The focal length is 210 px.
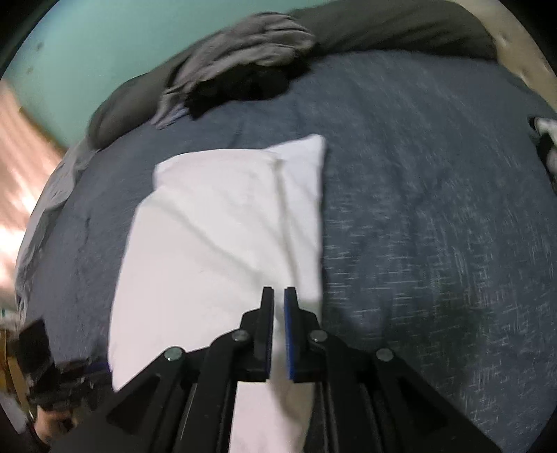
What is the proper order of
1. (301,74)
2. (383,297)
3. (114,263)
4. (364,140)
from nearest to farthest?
(383,297)
(364,140)
(114,263)
(301,74)

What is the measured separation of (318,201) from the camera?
189 millimetres

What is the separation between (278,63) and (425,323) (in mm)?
520

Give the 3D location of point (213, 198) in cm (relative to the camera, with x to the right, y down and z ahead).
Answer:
(-6.3, -3.9, 20.7)

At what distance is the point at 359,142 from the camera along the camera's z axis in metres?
0.22

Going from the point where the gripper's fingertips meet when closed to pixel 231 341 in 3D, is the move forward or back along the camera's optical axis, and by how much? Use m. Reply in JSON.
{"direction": "back", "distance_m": 0.055}

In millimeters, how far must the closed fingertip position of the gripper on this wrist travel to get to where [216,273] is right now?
62

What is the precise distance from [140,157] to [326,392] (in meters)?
0.60

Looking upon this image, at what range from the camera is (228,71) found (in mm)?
390

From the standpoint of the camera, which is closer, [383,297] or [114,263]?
[383,297]

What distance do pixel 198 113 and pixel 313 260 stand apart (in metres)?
0.49

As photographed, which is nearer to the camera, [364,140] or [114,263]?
[364,140]

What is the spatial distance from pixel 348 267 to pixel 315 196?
69 mm

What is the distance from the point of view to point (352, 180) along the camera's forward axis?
0.20 meters

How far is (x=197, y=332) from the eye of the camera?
147 millimetres

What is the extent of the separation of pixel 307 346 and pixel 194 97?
0.56 m

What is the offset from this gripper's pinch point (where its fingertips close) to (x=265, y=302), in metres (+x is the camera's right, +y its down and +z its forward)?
(-0.007, -0.004, -0.025)

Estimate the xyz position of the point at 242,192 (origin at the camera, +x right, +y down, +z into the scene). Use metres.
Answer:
(-0.033, -0.043, 0.198)

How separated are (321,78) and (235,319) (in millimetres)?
481

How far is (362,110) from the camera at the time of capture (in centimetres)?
25.5

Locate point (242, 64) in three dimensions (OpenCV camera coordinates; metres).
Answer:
(-0.081, -0.411, 0.379)

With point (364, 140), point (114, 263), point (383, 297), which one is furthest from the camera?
point (114, 263)

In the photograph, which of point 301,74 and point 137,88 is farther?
point 137,88

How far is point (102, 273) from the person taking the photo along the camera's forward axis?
10.24 inches

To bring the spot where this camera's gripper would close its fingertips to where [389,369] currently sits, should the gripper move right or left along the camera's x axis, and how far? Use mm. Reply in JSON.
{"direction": "right", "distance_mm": 38}

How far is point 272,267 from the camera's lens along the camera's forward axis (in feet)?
0.50

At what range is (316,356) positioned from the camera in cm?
7.1
